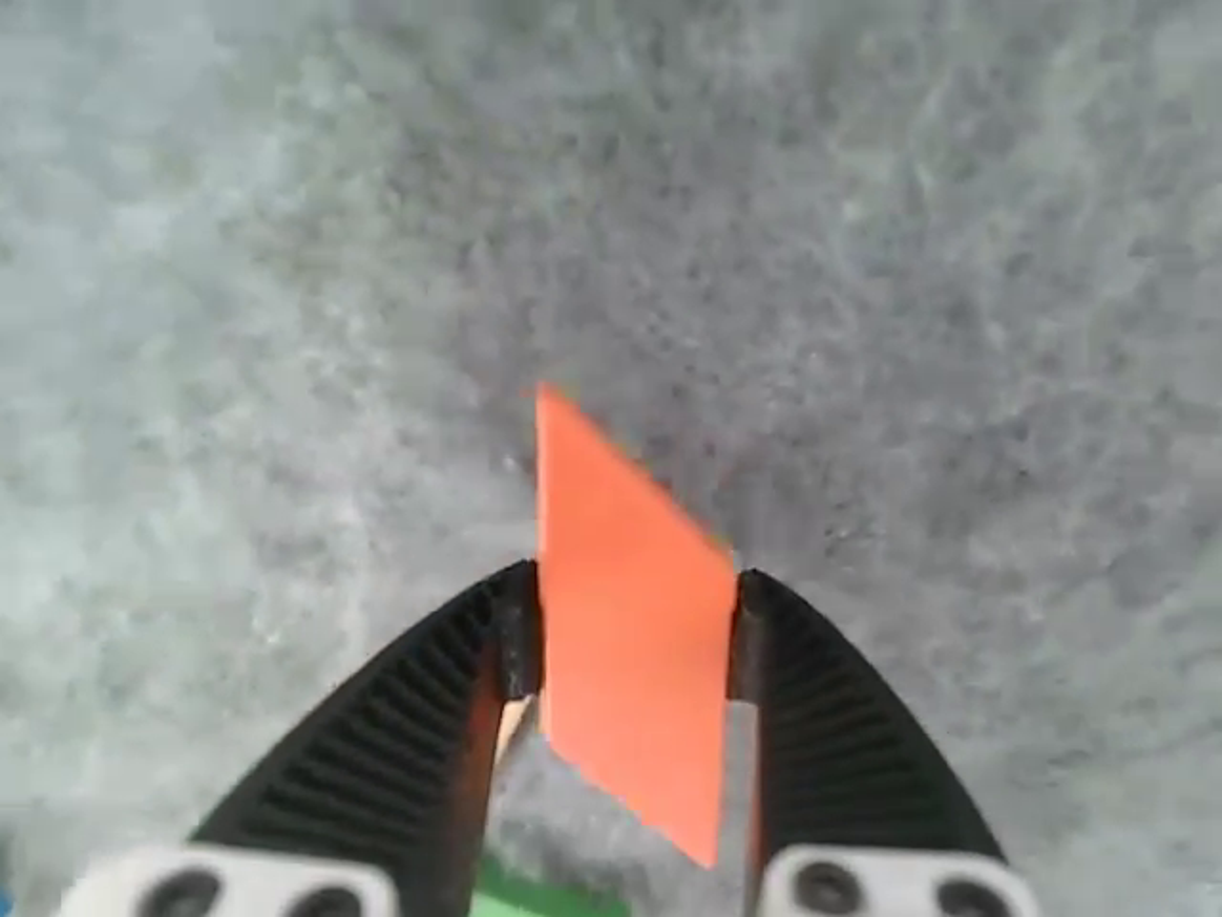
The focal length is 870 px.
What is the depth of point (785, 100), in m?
0.109
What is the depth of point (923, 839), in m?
0.079
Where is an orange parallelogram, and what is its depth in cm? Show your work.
Pixel: (638, 587)
Opposite edges: (545, 626), (730, 624)
Size in pixels = √((730 - 545)² + (626 - 624)²) = 185 px
Actual size ≈ 2.5 cm
Distance from the camera = focal length × actual size / size in pixels = 870 × 2.5 / 185 = 11.8 cm
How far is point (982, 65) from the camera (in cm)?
10.5
